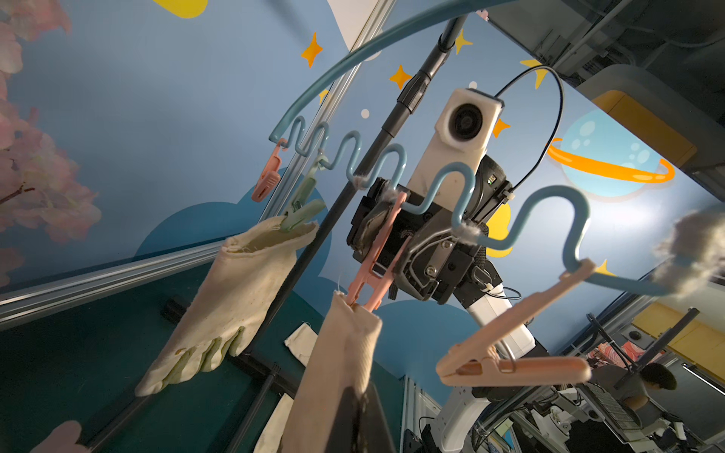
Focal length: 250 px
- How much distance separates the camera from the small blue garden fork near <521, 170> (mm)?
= not in this picture
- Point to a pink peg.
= <368, 272>
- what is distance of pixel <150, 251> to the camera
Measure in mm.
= 553
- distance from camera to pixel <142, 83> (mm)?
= 334
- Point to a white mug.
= not in view
